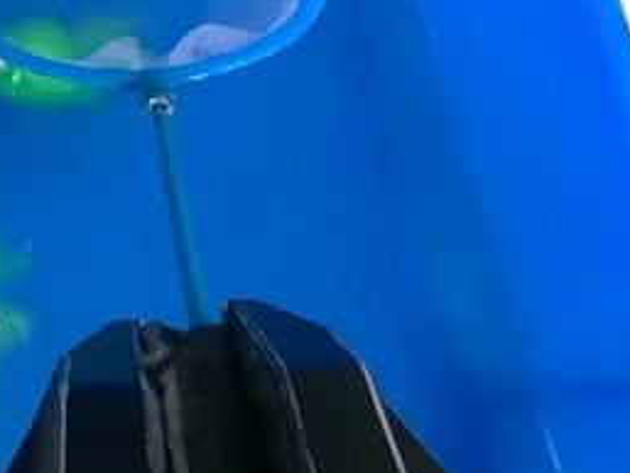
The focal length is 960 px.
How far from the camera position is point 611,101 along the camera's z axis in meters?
0.235

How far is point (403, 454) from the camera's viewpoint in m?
0.070

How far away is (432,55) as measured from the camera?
25.7 cm

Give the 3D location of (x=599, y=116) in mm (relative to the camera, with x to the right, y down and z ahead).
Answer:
(64, -27, 237)

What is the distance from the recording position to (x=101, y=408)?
0.069 m

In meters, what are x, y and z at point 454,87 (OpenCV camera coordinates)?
(0.034, -0.038, 0.256)

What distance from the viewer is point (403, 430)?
0.241ft

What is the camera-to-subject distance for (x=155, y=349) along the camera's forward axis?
0.081 meters

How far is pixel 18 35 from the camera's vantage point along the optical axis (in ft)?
0.655

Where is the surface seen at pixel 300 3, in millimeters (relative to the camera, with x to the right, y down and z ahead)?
(-4, -49, 207)

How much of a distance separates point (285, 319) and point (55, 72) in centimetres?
13.3

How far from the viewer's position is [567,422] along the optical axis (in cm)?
25.6

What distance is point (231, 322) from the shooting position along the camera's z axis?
0.275 ft
